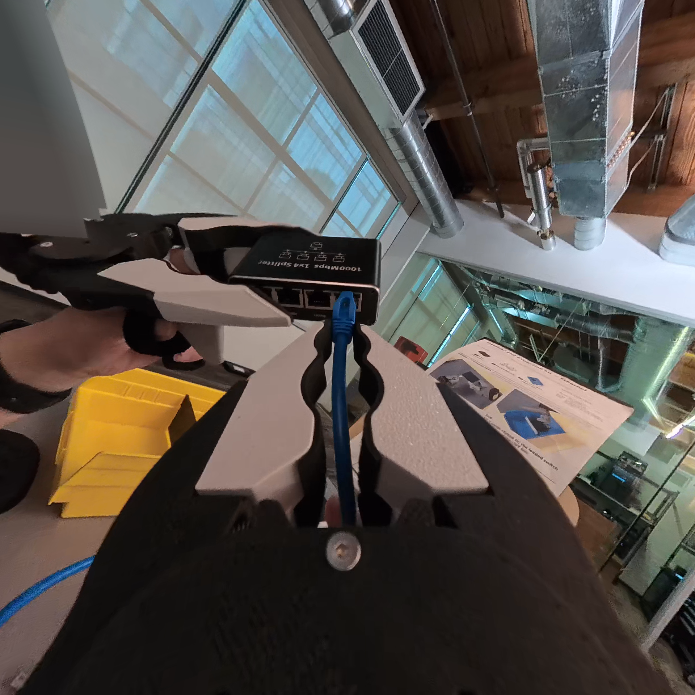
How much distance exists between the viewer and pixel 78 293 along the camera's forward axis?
0.140 m

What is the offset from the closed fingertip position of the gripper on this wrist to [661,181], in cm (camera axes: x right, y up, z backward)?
(255.9, 133.5, -221.8)

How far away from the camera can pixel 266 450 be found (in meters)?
0.073

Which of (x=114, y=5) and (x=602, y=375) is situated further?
(x=602, y=375)

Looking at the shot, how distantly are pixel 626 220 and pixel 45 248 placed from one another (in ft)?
11.595

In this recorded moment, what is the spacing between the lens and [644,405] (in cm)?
493.5

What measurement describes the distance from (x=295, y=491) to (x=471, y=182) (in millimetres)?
4376

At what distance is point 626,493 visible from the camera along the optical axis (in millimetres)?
4838

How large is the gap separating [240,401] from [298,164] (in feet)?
11.040

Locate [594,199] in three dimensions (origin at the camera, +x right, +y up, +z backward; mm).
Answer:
(1714, 1024, -2020)

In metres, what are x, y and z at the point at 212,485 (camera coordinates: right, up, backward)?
(-0.030, -0.031, -0.065)

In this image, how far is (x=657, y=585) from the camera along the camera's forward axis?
13.416 ft

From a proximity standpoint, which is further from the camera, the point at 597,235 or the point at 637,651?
the point at 597,235

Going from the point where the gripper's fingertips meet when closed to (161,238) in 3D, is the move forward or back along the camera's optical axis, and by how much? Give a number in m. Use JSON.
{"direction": "forward", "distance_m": 0.035}

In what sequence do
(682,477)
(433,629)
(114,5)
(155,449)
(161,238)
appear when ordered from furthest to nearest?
1. (682,477)
2. (114,5)
3. (155,449)
4. (161,238)
5. (433,629)

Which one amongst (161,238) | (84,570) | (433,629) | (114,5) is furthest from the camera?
(114,5)

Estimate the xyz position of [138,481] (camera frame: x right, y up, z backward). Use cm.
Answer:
(-25.0, -16.0, -34.8)

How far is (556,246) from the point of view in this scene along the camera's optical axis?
8.905 ft

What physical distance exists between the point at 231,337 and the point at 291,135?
2040 mm

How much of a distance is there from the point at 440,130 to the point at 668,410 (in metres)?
5.605

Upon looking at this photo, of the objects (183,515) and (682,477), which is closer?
(183,515)

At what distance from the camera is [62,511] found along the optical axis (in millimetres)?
323

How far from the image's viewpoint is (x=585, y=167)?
6.104 feet

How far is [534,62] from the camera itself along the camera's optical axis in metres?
2.074

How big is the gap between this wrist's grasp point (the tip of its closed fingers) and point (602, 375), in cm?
650.2

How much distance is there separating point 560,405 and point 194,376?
103.84 inches

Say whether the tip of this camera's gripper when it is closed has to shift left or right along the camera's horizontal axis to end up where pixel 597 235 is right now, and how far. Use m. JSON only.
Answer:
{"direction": "right", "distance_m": 2.044}
